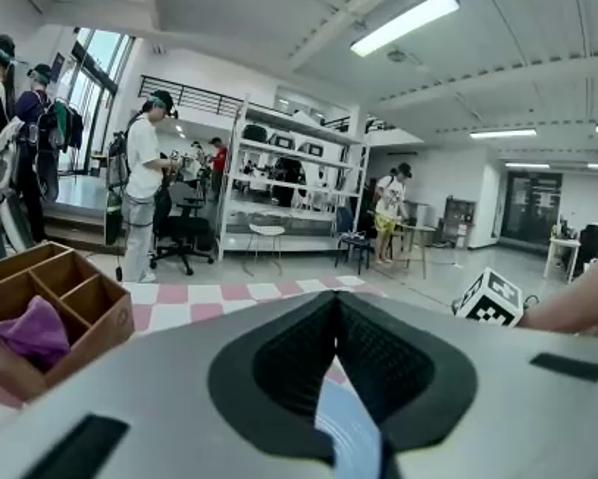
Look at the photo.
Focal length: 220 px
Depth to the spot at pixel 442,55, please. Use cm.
166.1cm.
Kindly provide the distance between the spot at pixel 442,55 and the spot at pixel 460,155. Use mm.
3265mm.
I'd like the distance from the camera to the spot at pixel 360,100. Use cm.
332.9cm.
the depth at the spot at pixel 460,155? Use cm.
411.2cm.
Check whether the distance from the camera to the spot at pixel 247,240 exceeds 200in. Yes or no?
No.
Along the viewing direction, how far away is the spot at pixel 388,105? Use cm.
321.4cm.
